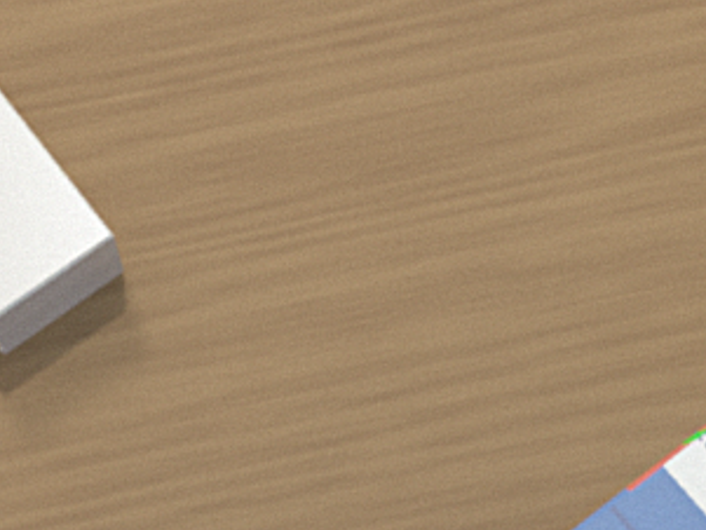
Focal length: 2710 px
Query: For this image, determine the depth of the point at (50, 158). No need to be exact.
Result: about 551 millimeters
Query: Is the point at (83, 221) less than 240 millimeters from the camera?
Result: no
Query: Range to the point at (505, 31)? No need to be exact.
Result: about 582 millimeters
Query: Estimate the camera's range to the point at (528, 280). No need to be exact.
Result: about 561 millimeters
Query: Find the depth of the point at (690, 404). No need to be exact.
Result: about 550 millimeters
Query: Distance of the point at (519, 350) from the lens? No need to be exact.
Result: about 555 millimeters
